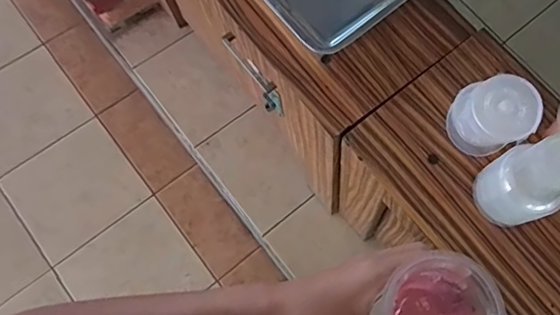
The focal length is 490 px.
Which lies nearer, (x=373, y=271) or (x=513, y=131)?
(x=373, y=271)

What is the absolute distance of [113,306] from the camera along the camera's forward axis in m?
0.40

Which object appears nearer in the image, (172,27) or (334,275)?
(334,275)

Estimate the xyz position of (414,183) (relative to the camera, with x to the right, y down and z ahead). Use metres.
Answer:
(0.192, 0.037, 0.680)

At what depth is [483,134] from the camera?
2.109 feet

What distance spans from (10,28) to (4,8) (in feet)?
0.23

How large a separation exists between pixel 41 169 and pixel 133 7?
0.49m

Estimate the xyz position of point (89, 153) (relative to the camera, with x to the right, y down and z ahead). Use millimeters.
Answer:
(-498, -16, 1461)

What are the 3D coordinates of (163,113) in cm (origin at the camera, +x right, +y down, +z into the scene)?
(-30.3, -12.5, 142.1)

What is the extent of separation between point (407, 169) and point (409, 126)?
6.5cm

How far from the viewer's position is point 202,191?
1.38 metres

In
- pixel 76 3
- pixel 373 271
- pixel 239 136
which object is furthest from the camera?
pixel 76 3

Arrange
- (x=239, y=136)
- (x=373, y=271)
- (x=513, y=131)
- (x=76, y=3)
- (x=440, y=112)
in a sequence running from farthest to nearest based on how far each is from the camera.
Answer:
(x=76, y=3)
(x=239, y=136)
(x=440, y=112)
(x=513, y=131)
(x=373, y=271)

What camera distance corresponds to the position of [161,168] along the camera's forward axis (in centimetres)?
145.7

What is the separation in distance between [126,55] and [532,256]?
1.16 meters

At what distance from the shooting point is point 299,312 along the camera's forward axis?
363 mm

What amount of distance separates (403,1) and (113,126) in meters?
0.99

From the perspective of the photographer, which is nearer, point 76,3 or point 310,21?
point 310,21

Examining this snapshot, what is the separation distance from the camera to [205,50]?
4.520 feet

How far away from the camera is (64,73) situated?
1522 millimetres

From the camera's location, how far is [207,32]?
1346 mm

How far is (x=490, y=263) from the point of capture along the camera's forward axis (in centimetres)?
65.4

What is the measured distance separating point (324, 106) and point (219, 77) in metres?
0.70
